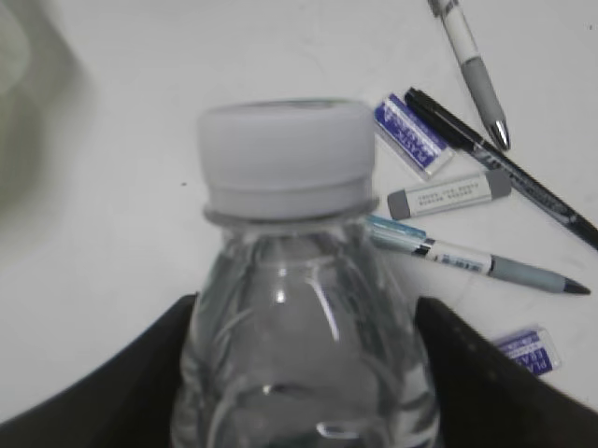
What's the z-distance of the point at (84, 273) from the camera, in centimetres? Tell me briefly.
About 24.3 centimetres from the camera.
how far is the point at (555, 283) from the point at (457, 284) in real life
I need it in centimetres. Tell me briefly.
Just about 5.1 centimetres.
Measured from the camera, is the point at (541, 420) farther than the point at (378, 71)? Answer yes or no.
No
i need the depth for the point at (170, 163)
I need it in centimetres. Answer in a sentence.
It's roughly 25.2 centimetres from the lens.
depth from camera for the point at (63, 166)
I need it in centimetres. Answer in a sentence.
I'd estimate 25.0 centimetres.
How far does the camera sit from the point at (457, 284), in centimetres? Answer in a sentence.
The depth is 24.7 centimetres.
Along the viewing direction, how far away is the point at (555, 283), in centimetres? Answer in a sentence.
Its depth is about 24.5 centimetres.
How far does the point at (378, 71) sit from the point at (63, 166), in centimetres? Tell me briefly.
Just about 18.1 centimetres.
